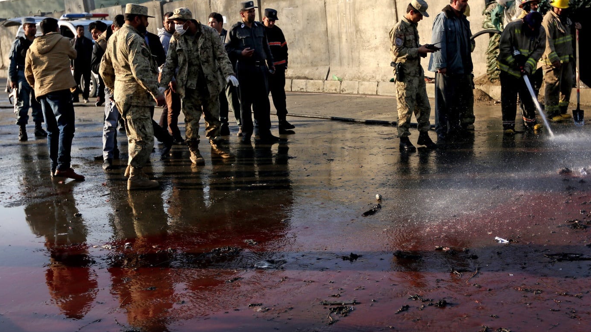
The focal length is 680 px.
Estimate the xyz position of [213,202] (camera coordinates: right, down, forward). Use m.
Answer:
(-0.78, 0.35, 6.50)

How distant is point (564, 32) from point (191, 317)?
7.80m

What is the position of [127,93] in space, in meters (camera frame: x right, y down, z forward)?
(-1.73, -0.75, 7.12)

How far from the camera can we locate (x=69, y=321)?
3.93 metres

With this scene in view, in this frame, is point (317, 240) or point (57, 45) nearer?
point (317, 240)

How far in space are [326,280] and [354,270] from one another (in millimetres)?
243

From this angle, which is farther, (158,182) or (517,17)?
(517,17)

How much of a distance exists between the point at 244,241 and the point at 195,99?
11.6 ft

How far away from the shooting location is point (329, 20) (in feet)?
55.9

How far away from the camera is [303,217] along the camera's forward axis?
18.9ft

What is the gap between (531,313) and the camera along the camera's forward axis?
11.7 feet

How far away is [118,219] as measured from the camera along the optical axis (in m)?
6.11

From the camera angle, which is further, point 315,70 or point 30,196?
point 315,70

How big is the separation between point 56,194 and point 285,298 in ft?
13.4

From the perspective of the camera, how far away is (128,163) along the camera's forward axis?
738cm

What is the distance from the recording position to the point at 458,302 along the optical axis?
378cm

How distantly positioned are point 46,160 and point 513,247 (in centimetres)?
673

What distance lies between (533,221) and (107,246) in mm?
3327

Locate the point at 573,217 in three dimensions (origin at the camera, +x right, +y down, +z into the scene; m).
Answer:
(2.20, 0.41, 5.23)

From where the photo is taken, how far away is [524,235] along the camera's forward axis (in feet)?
16.0

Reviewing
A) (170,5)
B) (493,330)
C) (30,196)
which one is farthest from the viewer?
(170,5)

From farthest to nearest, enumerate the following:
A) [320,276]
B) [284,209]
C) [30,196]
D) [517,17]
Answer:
[517,17] > [30,196] > [284,209] > [320,276]

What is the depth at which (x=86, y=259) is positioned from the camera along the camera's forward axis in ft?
16.7
